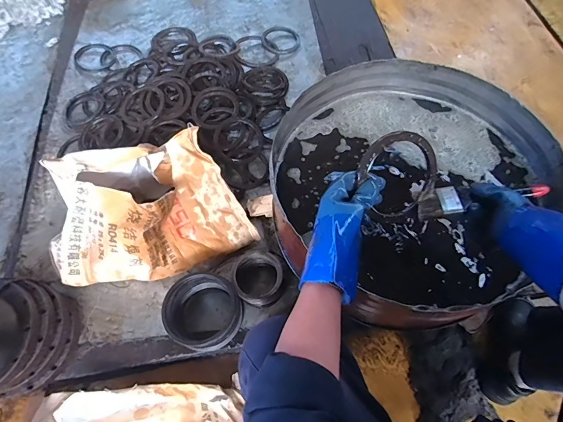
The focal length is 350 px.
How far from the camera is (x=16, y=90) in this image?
1226 mm

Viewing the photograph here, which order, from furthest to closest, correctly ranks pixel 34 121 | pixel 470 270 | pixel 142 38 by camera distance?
1. pixel 142 38
2. pixel 34 121
3. pixel 470 270

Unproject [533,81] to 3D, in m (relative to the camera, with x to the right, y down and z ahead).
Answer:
(0.765, -0.394, 1.064)

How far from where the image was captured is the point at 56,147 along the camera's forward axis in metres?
1.084

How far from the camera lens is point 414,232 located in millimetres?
688

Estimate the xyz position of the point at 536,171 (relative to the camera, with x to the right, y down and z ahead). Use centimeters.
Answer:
(50.8, -7.9, 69.9)

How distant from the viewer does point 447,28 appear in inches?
48.48

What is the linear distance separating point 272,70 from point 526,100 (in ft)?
2.635

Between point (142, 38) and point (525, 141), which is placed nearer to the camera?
point (525, 141)

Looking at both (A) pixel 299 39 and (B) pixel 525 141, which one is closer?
(B) pixel 525 141

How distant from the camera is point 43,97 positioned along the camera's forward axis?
121.5 centimetres

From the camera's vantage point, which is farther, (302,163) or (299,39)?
(299,39)

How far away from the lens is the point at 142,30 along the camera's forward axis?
1.343 metres

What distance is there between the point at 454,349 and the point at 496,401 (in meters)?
0.138

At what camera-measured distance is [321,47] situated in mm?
1249

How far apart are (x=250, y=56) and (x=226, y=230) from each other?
714 mm

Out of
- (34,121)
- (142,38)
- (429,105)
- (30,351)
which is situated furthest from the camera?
(142,38)

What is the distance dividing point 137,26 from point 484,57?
125.3 cm

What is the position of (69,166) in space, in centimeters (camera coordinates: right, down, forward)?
(-51.1, -10.8, 84.5)

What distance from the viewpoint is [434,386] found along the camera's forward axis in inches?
31.11

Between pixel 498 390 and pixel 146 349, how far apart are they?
808 mm

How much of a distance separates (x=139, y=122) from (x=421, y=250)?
34.74 inches

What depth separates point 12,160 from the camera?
43.21 inches
